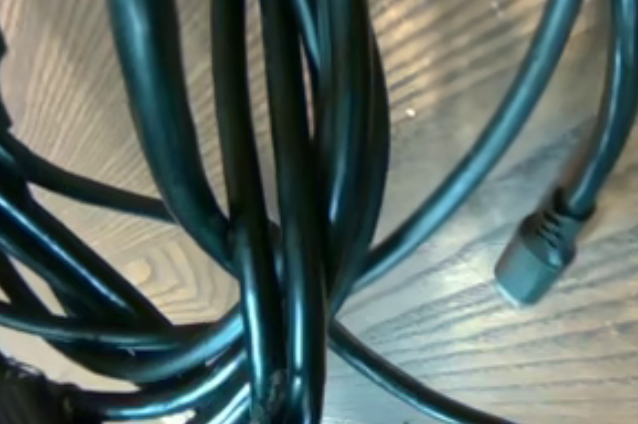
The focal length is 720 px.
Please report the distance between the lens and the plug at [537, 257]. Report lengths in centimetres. I'd say 13.8 cm.
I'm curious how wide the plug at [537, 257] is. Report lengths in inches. Around 0.5 in across.
